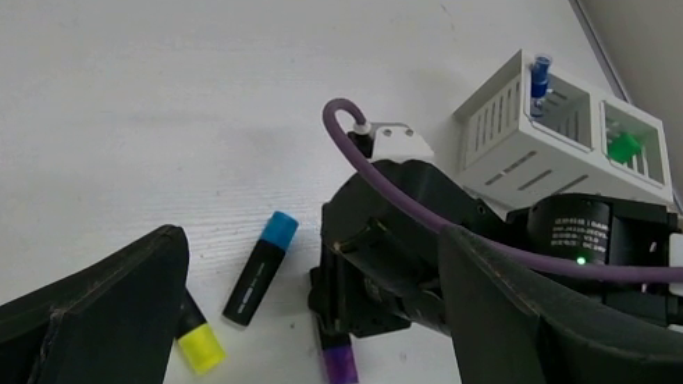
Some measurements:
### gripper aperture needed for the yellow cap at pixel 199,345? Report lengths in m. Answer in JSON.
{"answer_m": 0.026}

